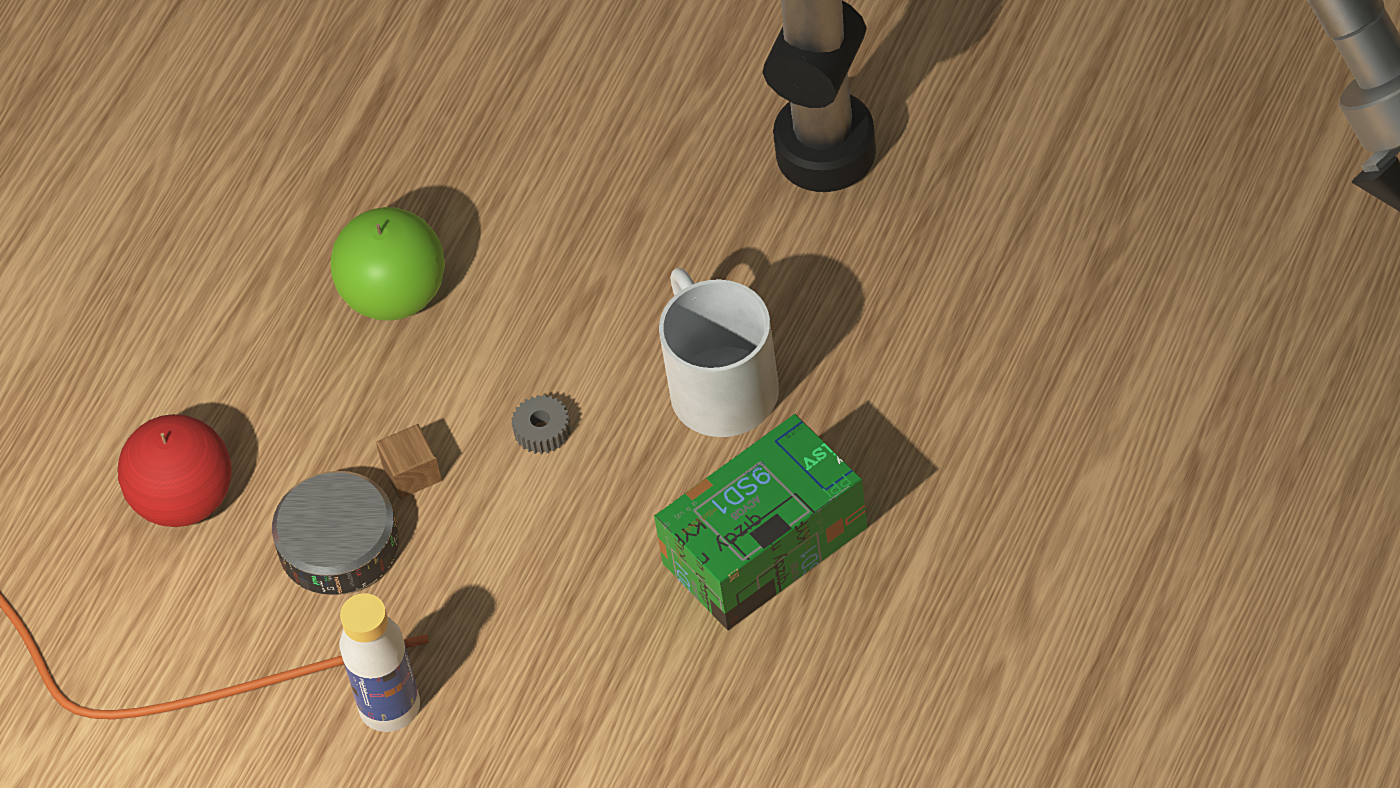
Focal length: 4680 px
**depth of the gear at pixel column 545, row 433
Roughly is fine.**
11 ft

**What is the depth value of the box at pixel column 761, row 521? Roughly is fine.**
10 ft

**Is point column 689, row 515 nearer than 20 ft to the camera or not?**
Yep

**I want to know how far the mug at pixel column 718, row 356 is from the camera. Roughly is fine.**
11 ft

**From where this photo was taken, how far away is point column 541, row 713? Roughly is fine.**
10 ft

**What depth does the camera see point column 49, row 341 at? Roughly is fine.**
11 ft

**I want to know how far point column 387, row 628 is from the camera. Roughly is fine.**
10 ft

